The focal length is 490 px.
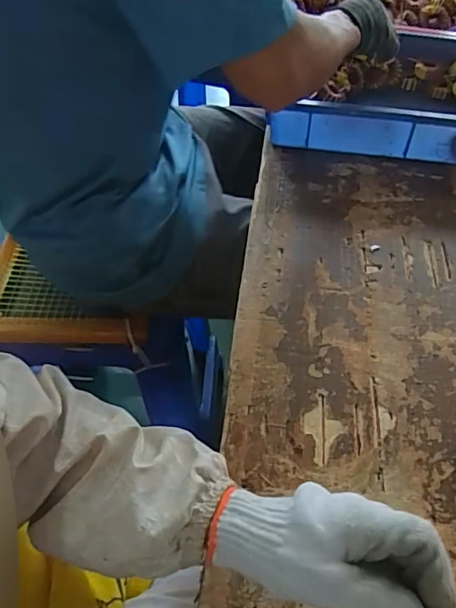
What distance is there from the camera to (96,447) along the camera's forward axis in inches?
13.78

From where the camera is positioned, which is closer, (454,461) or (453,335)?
(454,461)

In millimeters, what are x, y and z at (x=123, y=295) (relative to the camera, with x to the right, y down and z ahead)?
(-136, -10, 681)

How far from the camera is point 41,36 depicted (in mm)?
557

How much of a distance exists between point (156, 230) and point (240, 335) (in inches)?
7.33

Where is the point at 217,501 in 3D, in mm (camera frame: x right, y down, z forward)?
(-5, 130, 318)

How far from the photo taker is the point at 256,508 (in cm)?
31.1

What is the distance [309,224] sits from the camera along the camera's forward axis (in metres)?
0.64

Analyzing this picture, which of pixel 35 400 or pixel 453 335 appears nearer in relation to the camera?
pixel 35 400

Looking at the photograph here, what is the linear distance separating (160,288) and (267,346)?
0.715ft

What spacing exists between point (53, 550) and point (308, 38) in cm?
50.1

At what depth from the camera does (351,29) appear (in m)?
0.62

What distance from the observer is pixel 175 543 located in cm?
30.8

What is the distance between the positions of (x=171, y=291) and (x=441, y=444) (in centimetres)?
39.8

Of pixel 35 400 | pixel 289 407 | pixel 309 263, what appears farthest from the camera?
pixel 309 263

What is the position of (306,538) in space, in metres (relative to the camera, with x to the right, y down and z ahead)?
(0.048, 0.141, 0.284)

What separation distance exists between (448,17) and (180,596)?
1036 millimetres

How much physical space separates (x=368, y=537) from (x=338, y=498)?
32 millimetres

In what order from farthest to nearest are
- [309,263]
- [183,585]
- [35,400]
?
[309,263] → [183,585] → [35,400]

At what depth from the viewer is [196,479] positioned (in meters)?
0.32

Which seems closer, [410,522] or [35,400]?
[410,522]

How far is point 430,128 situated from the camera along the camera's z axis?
67.4cm

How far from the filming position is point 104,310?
73.4 cm
